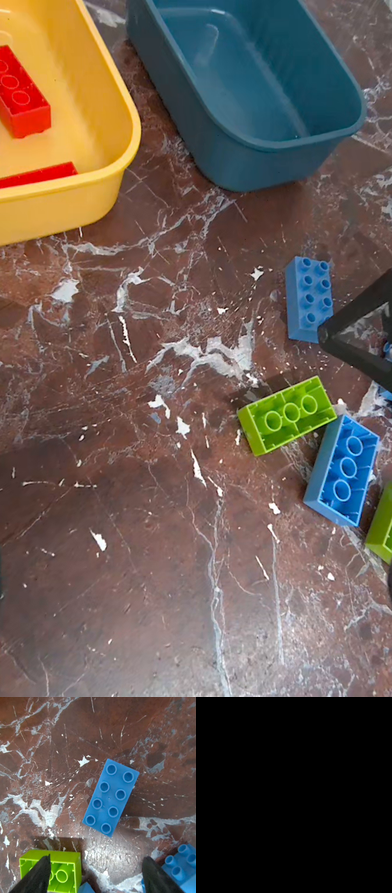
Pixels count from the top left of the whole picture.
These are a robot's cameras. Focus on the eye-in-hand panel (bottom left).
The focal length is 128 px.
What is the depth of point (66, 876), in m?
0.132
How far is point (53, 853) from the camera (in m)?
0.145
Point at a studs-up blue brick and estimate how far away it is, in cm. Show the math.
Location: (111, 797)
Edge pixels: (95, 829), (123, 765)
Size in pixels = √((123 - 95)² + (829 - 765)²) = 70 px
Actual size ≈ 6.3 cm
Depth = focal length × actual size / size in pixels = 128 × 6.3 / 70 = 11.5 cm
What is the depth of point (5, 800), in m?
0.165
